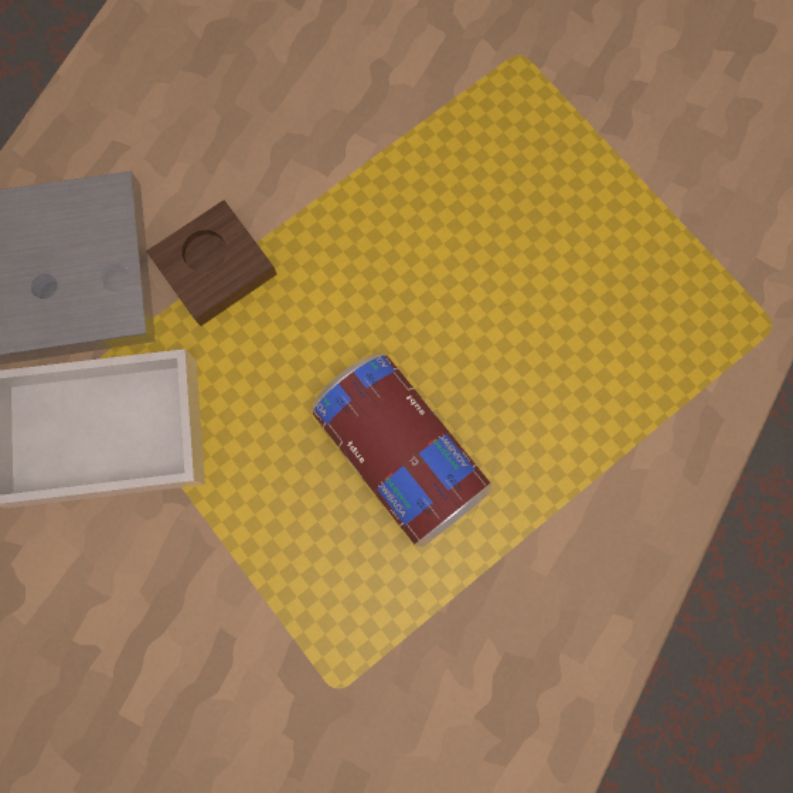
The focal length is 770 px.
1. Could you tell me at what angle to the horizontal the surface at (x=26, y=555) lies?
0°
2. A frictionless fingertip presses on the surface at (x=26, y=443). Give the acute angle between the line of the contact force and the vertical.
0°
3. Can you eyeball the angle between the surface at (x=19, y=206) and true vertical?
90°
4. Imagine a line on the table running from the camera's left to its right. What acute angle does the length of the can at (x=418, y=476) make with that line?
52°
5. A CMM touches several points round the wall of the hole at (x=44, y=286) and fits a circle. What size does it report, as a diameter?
0.8 inches
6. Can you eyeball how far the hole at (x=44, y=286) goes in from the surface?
0.6 inches
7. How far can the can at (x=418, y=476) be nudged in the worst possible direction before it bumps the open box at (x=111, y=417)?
3.3 inches
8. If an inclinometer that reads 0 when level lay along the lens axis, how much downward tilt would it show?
78°
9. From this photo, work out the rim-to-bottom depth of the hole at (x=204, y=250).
0.3 inches
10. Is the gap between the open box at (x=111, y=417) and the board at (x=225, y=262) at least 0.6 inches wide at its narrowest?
yes
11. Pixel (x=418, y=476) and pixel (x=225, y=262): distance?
8.7 inches
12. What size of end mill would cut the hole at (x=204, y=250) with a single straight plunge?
1.3 inches
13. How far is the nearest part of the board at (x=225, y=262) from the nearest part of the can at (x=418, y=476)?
4.2 inches
